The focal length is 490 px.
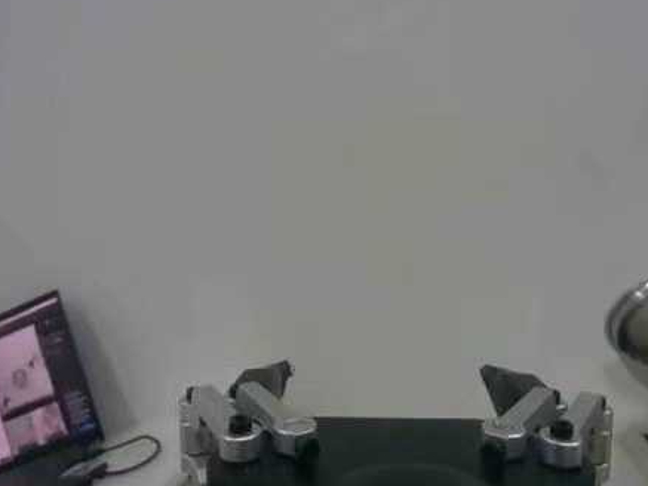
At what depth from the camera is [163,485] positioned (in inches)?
20.95

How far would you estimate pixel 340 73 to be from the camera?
698mm

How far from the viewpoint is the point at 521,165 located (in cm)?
64.4

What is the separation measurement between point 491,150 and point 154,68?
520 millimetres

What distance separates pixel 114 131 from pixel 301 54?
1.061ft

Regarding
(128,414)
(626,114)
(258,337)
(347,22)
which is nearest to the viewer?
(626,114)

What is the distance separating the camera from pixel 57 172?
2.737 feet

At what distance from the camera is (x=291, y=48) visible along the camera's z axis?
713 millimetres

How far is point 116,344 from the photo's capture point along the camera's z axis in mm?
838

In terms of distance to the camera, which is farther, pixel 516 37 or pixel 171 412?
pixel 171 412

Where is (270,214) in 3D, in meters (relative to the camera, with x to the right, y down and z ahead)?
(-0.079, -0.043, 0.746)

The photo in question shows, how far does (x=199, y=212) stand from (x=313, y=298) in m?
0.222

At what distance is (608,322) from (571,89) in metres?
0.363

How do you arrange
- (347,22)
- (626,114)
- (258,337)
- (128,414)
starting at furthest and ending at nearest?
1. (128,414)
2. (258,337)
3. (347,22)
4. (626,114)

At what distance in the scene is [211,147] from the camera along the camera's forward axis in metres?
0.760

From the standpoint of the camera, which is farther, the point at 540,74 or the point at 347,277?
the point at 347,277

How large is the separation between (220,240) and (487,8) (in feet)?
1.658

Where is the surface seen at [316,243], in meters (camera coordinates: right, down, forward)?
(-0.010, 0.001, 0.732)

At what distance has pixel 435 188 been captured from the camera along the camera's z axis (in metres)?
0.679

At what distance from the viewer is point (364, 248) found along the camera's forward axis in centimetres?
71.4

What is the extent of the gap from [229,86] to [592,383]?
67.7cm

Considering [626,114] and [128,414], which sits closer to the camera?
[626,114]

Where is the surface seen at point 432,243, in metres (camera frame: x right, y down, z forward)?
(0.156, 0.001, 0.688)
